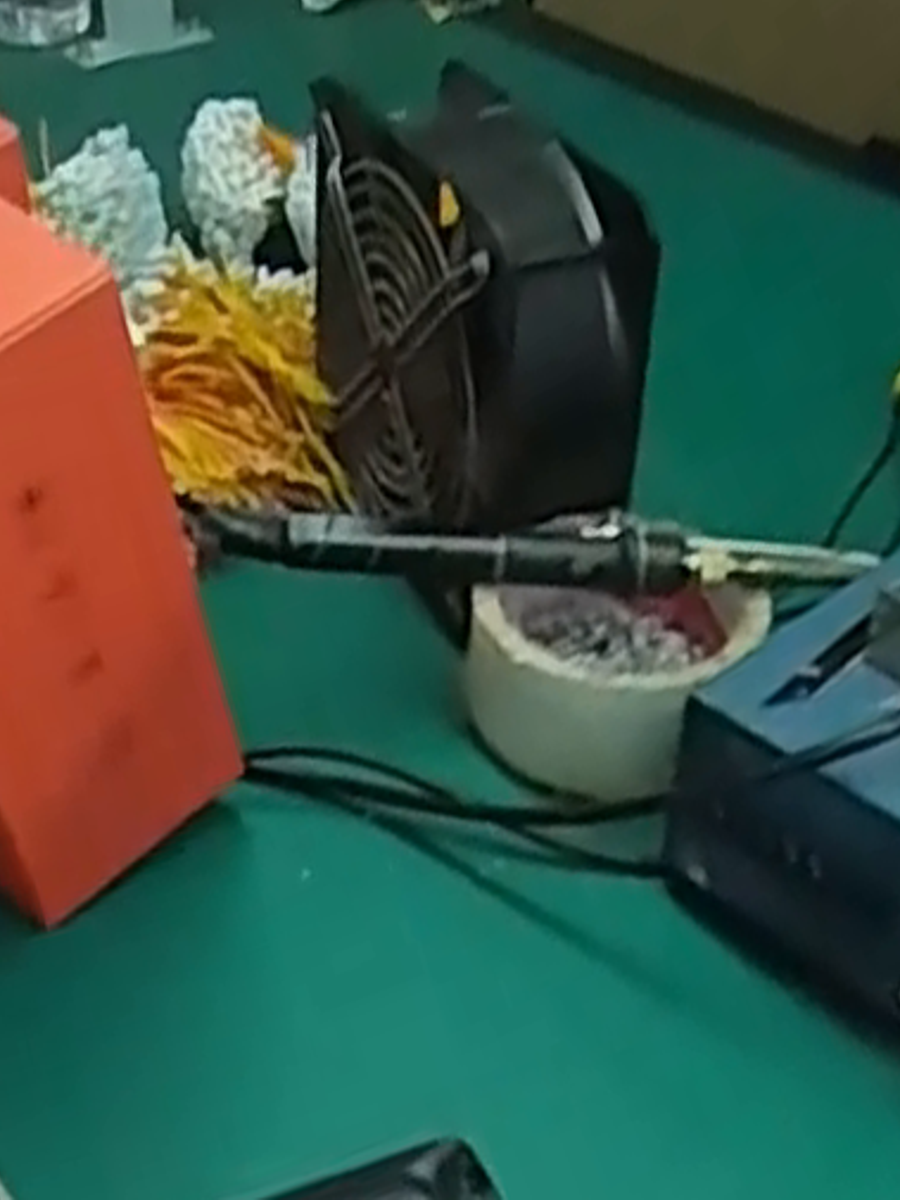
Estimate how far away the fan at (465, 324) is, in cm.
59.6
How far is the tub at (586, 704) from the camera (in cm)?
54.4
